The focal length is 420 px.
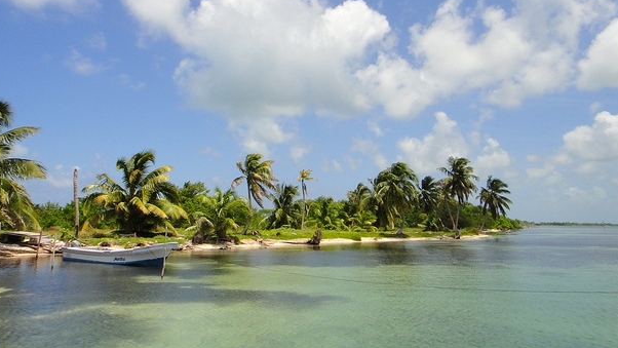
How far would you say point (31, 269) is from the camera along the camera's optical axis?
68.3ft

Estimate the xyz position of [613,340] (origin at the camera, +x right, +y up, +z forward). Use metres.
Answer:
(7.20, -3.94, 9.82)

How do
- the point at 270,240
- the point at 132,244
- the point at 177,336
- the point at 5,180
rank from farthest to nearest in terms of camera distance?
1. the point at 270,240
2. the point at 132,244
3. the point at 5,180
4. the point at 177,336

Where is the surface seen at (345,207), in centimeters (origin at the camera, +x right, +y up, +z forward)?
(580, -540, 6632)

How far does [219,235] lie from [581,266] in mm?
26520

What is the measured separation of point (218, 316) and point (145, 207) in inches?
896

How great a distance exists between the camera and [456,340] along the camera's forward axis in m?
9.90

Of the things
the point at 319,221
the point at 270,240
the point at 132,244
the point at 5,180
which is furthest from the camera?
the point at 319,221

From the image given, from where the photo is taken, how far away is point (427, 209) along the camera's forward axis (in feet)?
226

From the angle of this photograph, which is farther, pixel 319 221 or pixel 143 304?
pixel 319 221

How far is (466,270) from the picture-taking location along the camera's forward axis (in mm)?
22545

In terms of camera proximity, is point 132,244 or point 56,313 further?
point 132,244

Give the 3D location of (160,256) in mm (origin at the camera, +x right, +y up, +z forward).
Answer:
(-7903, -4386, 22381)

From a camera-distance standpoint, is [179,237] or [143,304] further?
[179,237]

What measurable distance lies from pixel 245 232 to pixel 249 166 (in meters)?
6.38

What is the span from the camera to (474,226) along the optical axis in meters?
76.6

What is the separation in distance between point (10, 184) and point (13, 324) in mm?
11564

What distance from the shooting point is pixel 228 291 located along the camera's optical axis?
16.1 m

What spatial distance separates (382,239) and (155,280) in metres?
36.9

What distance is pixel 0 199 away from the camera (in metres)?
19.0

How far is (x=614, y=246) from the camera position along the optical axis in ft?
144

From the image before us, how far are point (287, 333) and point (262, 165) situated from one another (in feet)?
103

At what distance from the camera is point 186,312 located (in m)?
12.6
